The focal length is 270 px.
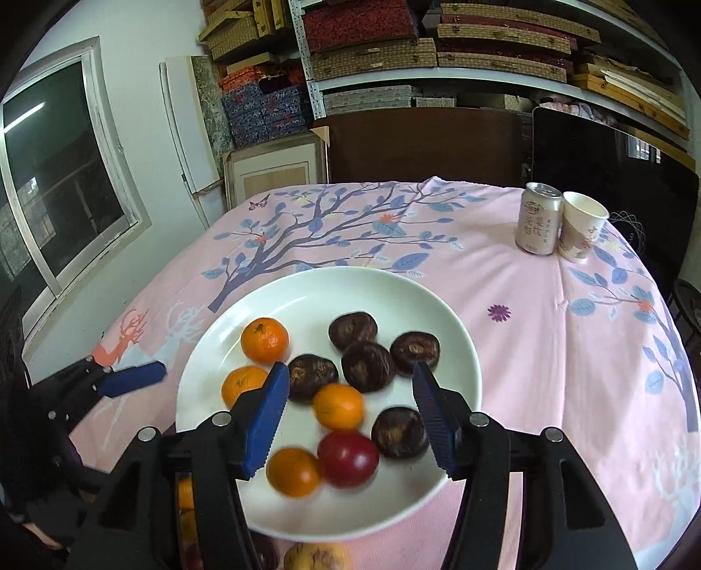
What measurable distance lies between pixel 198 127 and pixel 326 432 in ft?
5.20

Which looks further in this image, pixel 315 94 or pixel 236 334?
pixel 315 94

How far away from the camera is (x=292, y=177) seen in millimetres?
1162

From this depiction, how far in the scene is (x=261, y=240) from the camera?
46.0 centimetres

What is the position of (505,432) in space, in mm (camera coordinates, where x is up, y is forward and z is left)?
(-41, 66, -47)

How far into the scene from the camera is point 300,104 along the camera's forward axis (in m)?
1.05

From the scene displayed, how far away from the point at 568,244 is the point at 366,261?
29.0cm

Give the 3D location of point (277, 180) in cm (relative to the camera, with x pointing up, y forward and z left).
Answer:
(57.6, 119.3, 36.3)

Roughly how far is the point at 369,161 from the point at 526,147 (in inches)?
26.28

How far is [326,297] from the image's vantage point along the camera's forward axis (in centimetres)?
28.6

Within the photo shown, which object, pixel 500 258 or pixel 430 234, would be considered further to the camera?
pixel 430 234

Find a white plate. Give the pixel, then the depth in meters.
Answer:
[446, 319], 0.219 meters

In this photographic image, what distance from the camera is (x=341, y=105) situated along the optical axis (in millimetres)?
981

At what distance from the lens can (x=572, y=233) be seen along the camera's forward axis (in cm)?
26.1

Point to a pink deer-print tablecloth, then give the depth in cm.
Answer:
(547,333), 21.8 cm

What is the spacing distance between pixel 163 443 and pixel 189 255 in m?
0.50

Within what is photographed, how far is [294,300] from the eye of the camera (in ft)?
0.95

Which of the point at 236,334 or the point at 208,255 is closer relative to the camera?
the point at 236,334

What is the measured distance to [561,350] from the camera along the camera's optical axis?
0.653 ft
